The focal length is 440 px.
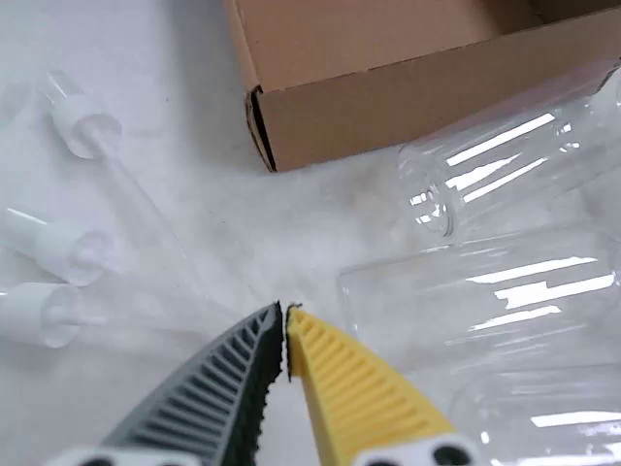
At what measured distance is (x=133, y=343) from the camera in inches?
6.67

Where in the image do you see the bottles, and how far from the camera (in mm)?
(485, 291), 167 mm

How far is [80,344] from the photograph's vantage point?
17.1 cm

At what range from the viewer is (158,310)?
17.3cm

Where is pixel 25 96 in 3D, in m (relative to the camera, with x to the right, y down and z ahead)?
(-0.142, -0.068, 0.217)

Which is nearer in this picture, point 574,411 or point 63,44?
point 574,411

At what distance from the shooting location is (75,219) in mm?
187

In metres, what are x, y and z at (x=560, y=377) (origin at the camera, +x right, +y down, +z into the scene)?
(0.087, 0.050, 0.154)

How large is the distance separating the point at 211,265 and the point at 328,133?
0.235ft

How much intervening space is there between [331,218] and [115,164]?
0.100m

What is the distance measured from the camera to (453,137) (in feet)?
0.635

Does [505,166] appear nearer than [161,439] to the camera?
No

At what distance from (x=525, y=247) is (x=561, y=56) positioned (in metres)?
0.082

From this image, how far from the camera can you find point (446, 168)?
7.34 inches

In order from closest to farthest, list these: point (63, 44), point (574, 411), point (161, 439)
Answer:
1. point (161, 439)
2. point (574, 411)
3. point (63, 44)

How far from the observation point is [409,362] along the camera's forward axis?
0.524 ft

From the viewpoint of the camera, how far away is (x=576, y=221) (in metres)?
0.172

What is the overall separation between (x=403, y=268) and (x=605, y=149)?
0.324 feet
